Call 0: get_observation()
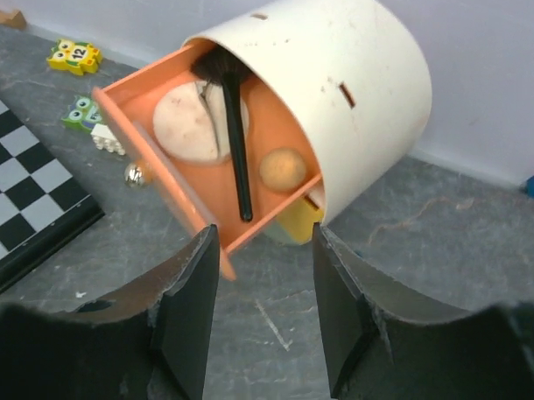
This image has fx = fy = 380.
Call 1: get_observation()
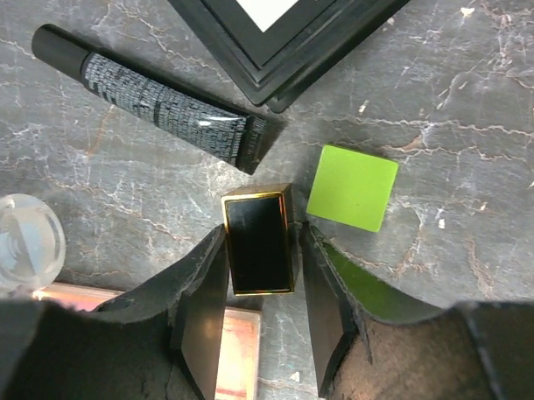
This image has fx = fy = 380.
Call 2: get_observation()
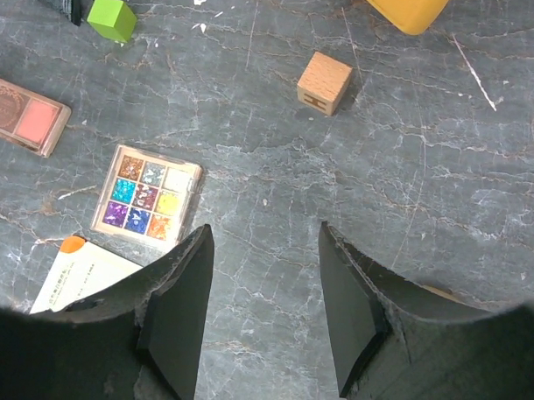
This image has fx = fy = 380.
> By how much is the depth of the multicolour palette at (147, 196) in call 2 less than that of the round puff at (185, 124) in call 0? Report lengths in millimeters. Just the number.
48
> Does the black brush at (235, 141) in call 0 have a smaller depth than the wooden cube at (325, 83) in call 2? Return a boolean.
false
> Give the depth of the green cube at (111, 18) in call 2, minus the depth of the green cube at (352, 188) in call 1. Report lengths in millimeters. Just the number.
178
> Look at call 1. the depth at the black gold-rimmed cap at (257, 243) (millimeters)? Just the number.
134
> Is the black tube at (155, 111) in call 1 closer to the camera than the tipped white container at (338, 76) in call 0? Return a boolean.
true
